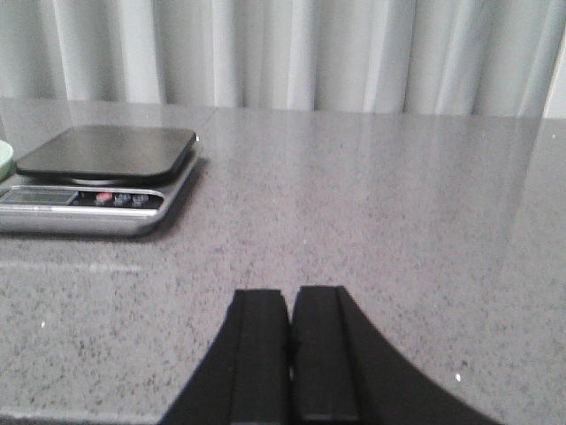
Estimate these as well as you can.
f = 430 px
Input: Which lies at the greater depth: the spot at pixel (x=138, y=251) or the spot at pixel (x=297, y=382)? Use a full sentence.
Output: Of the pair the spot at pixel (x=138, y=251) and the spot at pixel (x=297, y=382), the one farther out is the spot at pixel (x=138, y=251).
Input: From the camera's point of view, is the spot at pixel (x=442, y=204) more than 70 cm away? (Y/N)
Output: N
Input: how far is the spot at pixel (x=118, y=54) from the spot at pixel (x=442, y=117) in real life
Use a full sentence.
Output: distance from the spot at pixel (x=442, y=117) to the spot at pixel (x=118, y=54) is roughly 57.4 cm
Input: is the spot at pixel (x=366, y=67) behind the spot at pixel (x=293, y=277) depth-wise
(Y/N)
Output: Y
